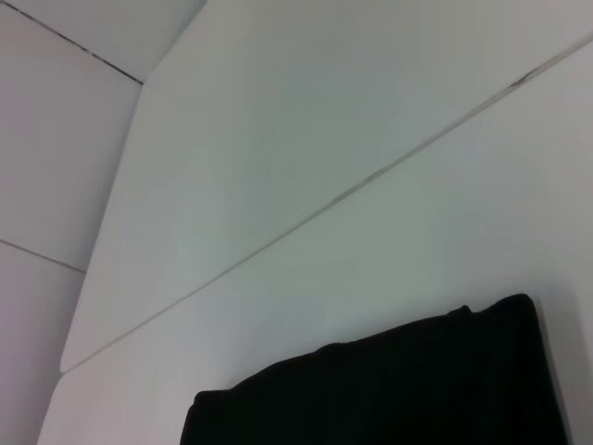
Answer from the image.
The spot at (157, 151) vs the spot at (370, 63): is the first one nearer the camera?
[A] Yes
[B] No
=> [B]
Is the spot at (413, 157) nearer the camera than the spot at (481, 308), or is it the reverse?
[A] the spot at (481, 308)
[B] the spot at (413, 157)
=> [A]
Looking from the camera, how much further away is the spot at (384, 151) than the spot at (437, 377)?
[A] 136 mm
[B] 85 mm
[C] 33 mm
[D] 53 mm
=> [A]
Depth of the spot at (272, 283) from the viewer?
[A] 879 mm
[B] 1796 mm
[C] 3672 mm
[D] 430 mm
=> [D]
